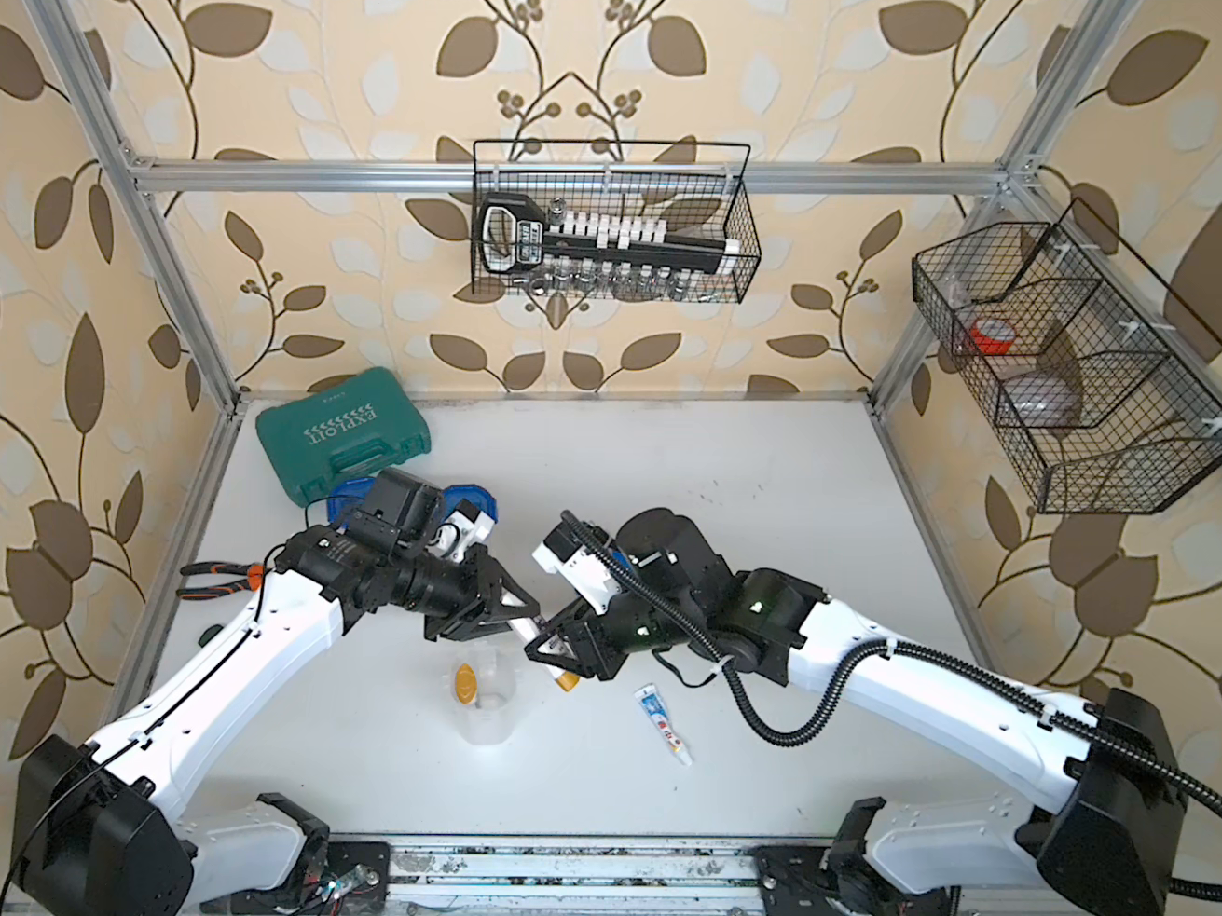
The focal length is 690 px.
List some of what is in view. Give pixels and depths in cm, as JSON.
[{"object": "black socket wrench set", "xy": [551, 241], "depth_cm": 86.4}, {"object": "aluminium frame", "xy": [146, 186], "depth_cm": 95.5}, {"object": "green plastic tool case", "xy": [308, 445], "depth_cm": 110.9}, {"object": "red tape roll", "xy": [992, 334], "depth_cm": 82.6}]
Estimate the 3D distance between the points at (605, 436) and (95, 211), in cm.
84.8
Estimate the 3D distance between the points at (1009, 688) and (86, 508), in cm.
98.2
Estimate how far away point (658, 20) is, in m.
0.811
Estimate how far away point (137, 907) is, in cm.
41.2
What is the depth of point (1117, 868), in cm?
40.9
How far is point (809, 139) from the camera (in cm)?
91.1
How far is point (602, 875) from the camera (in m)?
0.770
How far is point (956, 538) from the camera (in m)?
1.080
